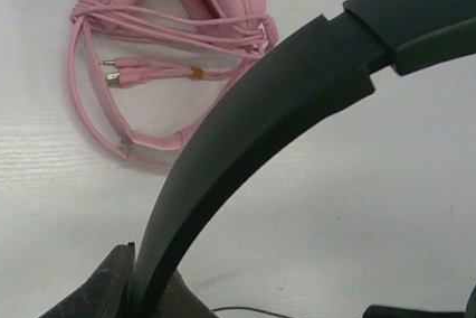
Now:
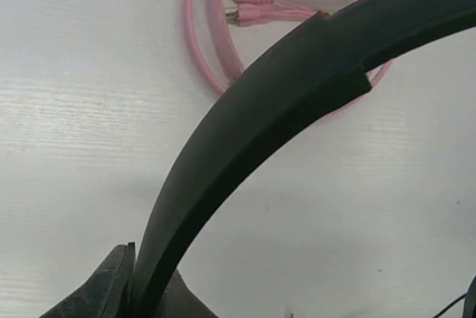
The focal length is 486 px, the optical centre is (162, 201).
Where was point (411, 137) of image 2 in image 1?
[289, 166]
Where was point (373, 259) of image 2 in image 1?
[273, 279]
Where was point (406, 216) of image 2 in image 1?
[295, 237]
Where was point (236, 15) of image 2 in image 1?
[118, 79]
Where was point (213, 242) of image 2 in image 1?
hidden
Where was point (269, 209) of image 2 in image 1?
hidden
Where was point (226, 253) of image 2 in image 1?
hidden
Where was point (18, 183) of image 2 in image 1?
out of view
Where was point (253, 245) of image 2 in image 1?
hidden
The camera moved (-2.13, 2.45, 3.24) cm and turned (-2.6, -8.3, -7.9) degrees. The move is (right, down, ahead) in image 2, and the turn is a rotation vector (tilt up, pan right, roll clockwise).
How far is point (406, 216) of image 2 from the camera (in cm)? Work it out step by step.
In image 1: (295, 237)
Lens distortion: small
With the camera's turn undone = (295, 237) rotated by (2.6, 8.3, 7.9) degrees = (368, 240)
Disparity in x = 368 - 406 = -38 px
Pixels from centre = 368 - 162 = 206 px
Depth = (focal length * move right - pixels from centre * move ahead) / disparity = (486 * (-2.13) - 206 * 3.24) / (-38) = (-1035.18 - 667.44) / (-38) = -1702.62 / (-38) = 44.8 cm
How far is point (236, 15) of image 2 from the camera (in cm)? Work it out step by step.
In image 1: (118, 79)
Lens distortion: small
With the camera's turn undone = (118, 79) rotated by (2.6, 8.3, 7.9) degrees = (207, 55)
Disparity in y = 55 - 15 = 40 px
Pixels from centre = 55 - 201 = -146 px
Depth = (focal length * move down - pixels from centre * move ahead) / disparity = (486 * 2.45 - (-146) * 3.24) / 40 = (1190.7 - (-473.04)) / 40 = 1663.74 / 40 = 41.6 cm
